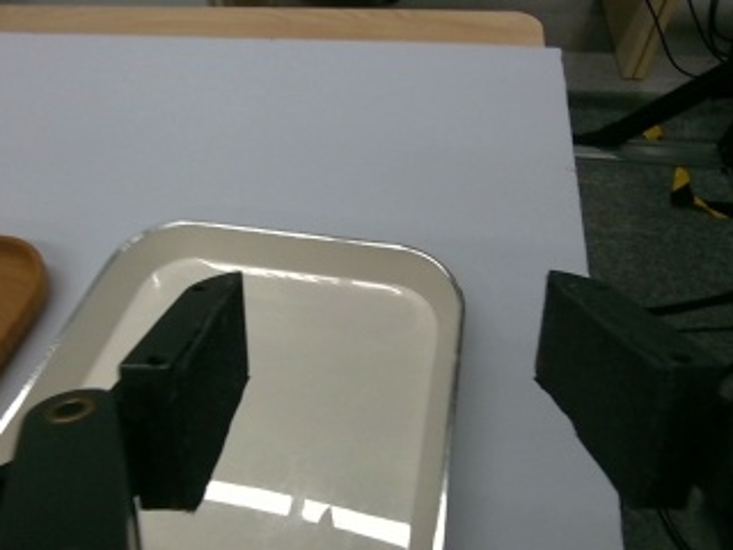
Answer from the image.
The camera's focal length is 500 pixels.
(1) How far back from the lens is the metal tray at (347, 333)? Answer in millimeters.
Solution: 203mm.
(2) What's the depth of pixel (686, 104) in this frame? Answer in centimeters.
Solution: 107.2cm.
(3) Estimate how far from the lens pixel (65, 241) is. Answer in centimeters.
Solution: 24.2cm.
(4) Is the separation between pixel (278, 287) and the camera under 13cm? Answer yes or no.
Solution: No.
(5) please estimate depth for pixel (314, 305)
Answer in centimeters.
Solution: 21.3cm.
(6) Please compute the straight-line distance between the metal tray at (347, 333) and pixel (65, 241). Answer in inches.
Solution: 6.0in.
